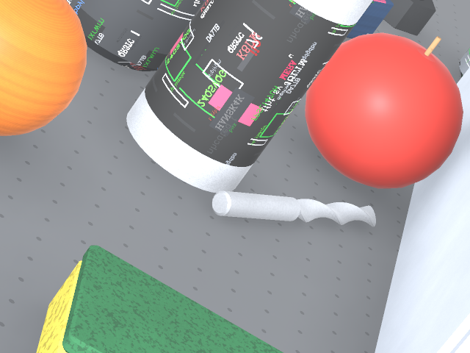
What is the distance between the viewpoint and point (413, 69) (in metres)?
0.788

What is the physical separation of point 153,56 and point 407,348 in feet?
0.660

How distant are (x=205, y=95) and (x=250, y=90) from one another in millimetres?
19

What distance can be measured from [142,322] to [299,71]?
18.6 cm

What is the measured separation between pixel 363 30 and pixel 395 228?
22.0 cm

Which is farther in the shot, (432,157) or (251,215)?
(432,157)

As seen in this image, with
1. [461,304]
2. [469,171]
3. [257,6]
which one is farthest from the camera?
[469,171]

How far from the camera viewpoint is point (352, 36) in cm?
99.4

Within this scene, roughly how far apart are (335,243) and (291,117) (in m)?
0.109

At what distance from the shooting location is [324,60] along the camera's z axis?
70.2cm

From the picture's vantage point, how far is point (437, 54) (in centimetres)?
107.3

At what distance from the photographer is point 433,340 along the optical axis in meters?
0.609

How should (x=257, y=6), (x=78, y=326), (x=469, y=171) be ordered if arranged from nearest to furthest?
1. (x=78, y=326)
2. (x=257, y=6)
3. (x=469, y=171)

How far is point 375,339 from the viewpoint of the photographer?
0.700 meters

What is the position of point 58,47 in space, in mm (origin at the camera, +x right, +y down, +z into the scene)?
(-64, -46, 617)

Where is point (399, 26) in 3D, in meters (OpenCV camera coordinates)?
(0.102, -0.093, 1.064)

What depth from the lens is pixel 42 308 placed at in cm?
57.2

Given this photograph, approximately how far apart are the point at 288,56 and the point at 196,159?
0.195ft

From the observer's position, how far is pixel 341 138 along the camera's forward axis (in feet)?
2.592

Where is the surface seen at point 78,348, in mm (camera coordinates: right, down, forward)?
(-47, 51, 512)

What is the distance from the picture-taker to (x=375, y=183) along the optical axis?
80.4 centimetres

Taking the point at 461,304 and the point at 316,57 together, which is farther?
the point at 316,57
